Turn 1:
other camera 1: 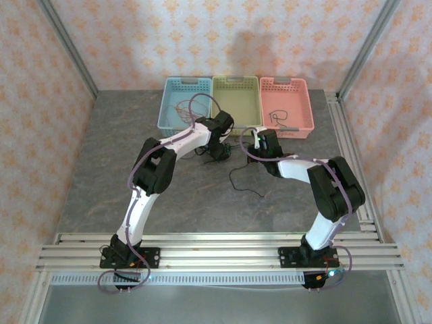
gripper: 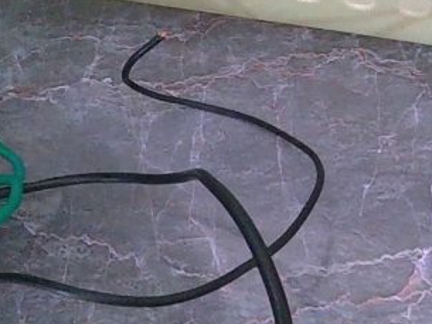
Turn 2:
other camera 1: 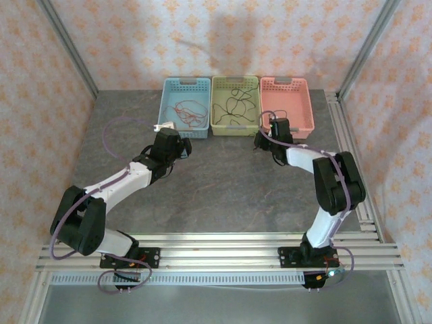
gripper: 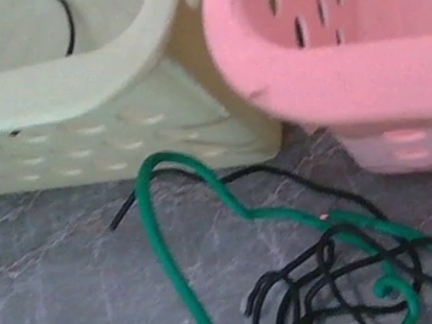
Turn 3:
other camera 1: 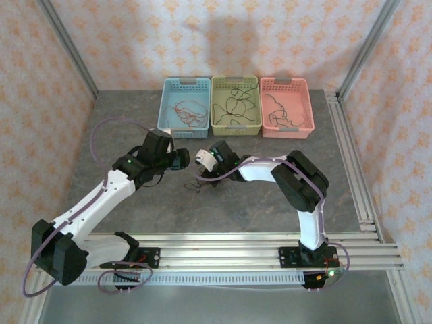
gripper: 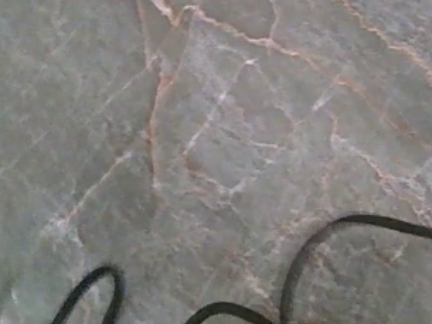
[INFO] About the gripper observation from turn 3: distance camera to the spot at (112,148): 11.2 centimeters
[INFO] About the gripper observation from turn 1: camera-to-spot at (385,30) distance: 15.0 centimeters
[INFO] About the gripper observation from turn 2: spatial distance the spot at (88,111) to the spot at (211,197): 8.3 centimeters
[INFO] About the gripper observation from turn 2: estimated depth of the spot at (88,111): 8.8 centimeters
